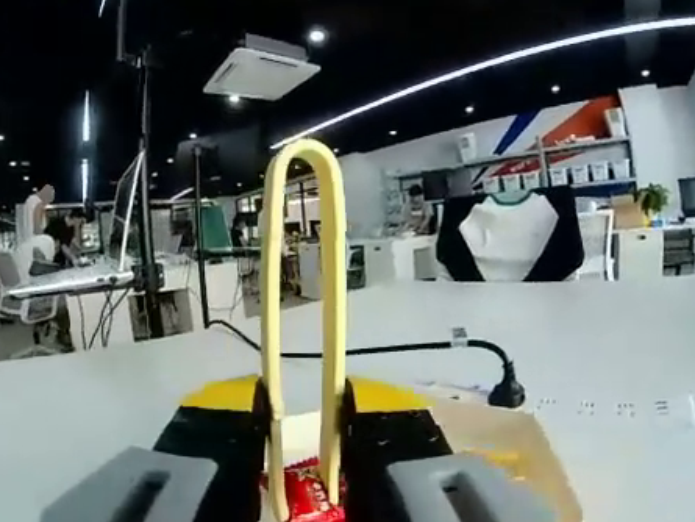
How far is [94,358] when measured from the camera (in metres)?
0.39

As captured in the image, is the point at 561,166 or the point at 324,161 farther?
the point at 561,166

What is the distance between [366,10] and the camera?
236.1 cm

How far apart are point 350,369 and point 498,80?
485.4 centimetres

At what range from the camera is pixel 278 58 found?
8.213ft

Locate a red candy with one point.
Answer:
[311,513]

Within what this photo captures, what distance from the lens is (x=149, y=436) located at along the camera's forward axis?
228mm

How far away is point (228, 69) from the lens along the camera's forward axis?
2527 millimetres

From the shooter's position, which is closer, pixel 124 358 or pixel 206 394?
pixel 206 394

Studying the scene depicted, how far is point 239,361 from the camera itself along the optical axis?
1.414ft

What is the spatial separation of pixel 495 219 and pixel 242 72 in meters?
2.77

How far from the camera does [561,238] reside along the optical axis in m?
0.77

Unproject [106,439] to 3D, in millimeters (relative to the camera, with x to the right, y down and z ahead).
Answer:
(-207, 171, 206)

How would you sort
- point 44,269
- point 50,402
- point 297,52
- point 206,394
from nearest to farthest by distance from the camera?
point 206,394, point 50,402, point 44,269, point 297,52

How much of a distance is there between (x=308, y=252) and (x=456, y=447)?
4053 mm

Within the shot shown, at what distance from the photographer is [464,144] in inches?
183.55

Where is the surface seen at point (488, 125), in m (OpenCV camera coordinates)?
(2.356, -2.112, 4.697)

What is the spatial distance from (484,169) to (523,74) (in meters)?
1.65

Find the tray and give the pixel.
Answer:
(542, 474)
